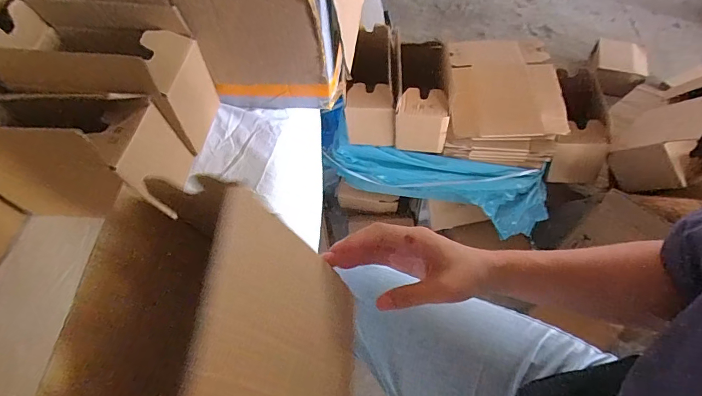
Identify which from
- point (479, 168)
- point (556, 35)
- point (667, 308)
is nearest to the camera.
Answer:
point (667, 308)

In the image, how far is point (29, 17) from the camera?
0.433 meters

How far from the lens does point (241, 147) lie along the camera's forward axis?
547 mm

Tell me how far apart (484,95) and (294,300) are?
2.079 feet

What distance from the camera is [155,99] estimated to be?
0.427m

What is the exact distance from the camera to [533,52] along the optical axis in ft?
2.666

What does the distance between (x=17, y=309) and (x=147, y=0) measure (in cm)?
37.6

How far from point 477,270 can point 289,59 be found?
0.334 meters

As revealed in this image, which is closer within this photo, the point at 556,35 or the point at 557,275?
the point at 557,275

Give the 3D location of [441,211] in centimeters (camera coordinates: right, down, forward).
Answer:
(22.9, 3.4, 100.9)

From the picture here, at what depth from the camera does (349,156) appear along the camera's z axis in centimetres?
86.8

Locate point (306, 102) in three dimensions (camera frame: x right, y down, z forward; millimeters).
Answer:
(-63, -136, 570)

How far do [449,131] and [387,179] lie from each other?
0.596 ft

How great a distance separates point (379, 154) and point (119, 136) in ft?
1.734

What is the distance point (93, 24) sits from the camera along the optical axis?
45.5cm

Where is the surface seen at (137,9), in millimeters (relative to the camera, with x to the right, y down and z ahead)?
(-230, -203, 429)

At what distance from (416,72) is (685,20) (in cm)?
167.9

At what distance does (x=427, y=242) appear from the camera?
1.125 ft

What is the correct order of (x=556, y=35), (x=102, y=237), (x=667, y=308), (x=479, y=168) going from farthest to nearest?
(x=556, y=35)
(x=479, y=168)
(x=667, y=308)
(x=102, y=237)

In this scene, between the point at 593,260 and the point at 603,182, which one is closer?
the point at 593,260

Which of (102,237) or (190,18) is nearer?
(102,237)

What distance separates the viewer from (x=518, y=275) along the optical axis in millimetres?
360

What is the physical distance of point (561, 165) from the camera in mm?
810
